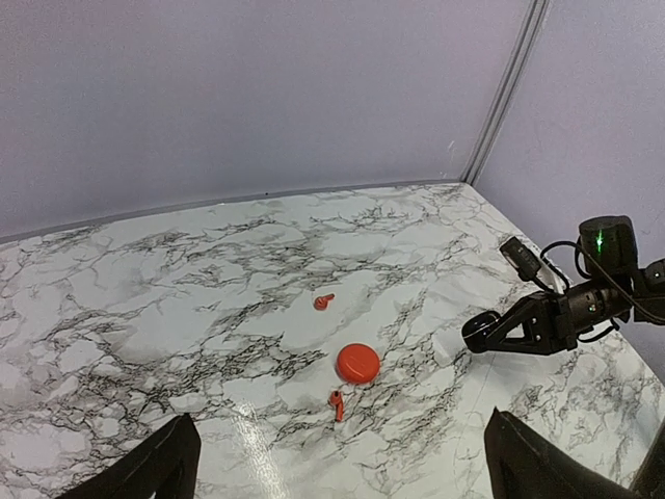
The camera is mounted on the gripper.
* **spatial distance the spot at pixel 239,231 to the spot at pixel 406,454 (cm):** 39.1
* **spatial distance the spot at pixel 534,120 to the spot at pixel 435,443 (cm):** 71.7
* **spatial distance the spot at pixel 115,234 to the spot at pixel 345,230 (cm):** 37.2
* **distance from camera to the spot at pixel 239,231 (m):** 0.527
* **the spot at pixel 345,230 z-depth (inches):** 22.9
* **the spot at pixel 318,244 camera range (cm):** 54.3
